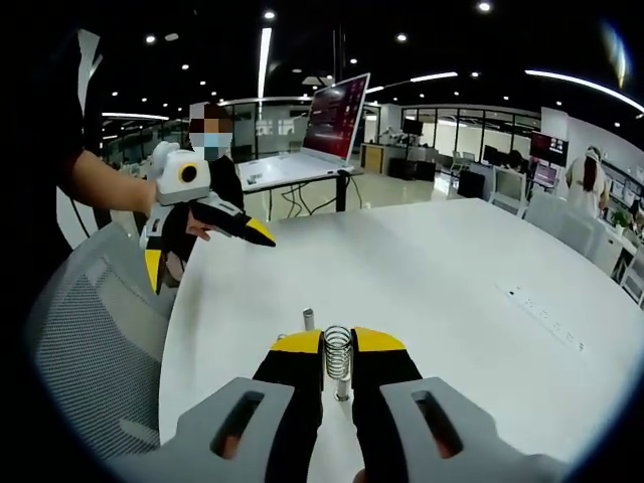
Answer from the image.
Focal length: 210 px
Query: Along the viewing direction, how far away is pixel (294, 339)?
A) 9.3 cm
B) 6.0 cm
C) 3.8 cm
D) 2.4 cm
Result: A)
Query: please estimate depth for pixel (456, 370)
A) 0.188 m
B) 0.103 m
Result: A)
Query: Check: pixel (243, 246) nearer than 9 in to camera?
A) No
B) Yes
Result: A)
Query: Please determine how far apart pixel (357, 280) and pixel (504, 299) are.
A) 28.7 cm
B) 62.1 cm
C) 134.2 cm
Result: A)
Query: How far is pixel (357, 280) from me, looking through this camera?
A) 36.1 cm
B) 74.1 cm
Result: A)
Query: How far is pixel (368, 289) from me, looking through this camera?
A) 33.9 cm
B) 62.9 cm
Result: A)
